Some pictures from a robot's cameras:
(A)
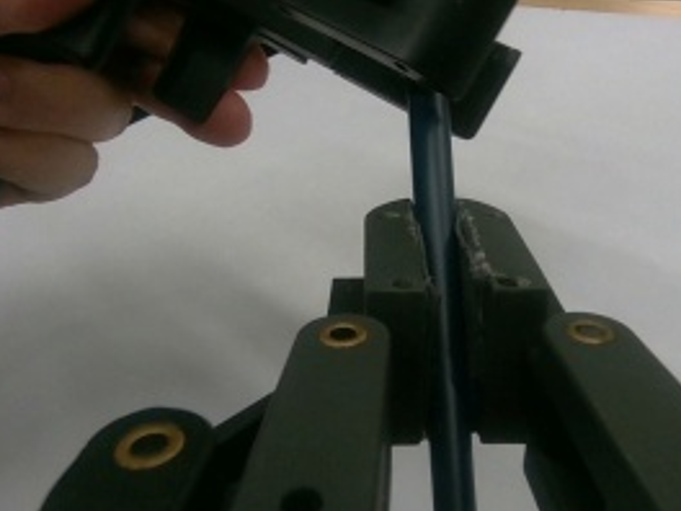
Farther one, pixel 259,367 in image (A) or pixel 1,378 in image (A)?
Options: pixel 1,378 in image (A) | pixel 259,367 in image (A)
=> pixel 1,378 in image (A)
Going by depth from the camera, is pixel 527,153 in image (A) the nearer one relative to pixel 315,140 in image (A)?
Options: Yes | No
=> Yes
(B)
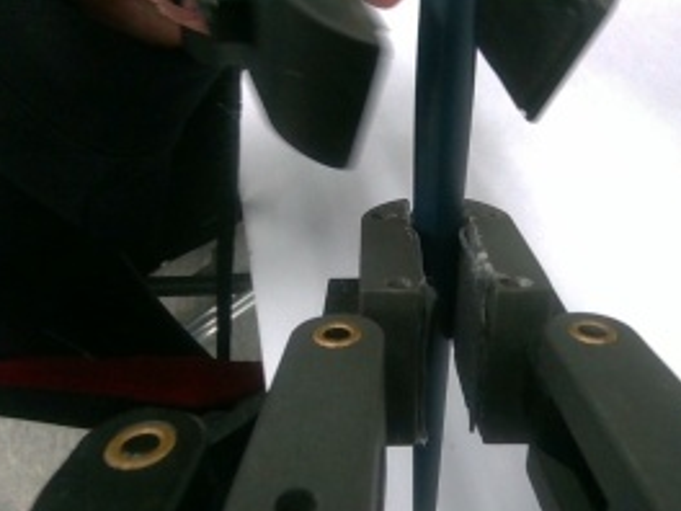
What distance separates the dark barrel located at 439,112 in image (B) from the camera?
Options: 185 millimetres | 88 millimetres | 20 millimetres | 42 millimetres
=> 88 millimetres
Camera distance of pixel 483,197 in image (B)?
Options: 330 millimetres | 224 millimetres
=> 224 millimetres
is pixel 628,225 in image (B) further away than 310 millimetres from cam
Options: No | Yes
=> No
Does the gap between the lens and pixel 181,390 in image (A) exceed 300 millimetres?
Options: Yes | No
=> No
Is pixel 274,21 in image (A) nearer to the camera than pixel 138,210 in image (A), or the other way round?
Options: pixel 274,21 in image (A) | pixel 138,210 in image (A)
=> pixel 274,21 in image (A)
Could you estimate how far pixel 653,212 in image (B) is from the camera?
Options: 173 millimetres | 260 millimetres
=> 173 millimetres
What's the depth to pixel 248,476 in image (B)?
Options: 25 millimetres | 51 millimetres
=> 51 millimetres
